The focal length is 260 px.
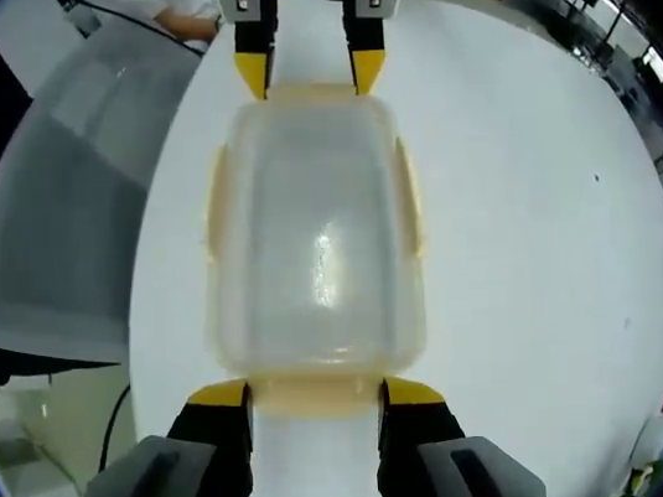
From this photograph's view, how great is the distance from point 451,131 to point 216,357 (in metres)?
0.307

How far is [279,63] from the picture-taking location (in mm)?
273

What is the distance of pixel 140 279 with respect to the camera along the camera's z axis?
20.3cm

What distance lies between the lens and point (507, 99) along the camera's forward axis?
25.6 centimetres

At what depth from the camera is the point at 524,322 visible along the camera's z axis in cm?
18.3

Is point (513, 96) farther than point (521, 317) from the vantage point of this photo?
Yes

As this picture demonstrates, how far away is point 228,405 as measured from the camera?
0.076m

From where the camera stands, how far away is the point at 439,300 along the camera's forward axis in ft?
0.629

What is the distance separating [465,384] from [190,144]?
352mm

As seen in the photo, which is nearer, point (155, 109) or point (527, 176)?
point (527, 176)

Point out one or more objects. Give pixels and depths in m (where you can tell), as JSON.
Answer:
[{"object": "white tabletop", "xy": [533, 237], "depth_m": 0.204}, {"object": "clear food container", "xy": [316, 237]}]

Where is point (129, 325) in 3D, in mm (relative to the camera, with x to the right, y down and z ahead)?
(-195, 74, 192)

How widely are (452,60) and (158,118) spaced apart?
1.375 feet

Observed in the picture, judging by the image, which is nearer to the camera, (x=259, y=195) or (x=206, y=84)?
(x=259, y=195)

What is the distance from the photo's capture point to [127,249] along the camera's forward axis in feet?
0.717

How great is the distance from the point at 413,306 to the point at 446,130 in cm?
18.4

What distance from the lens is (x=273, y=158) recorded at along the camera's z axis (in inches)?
7.76

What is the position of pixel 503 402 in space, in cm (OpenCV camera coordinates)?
(15.5, 13.2, 16.4)
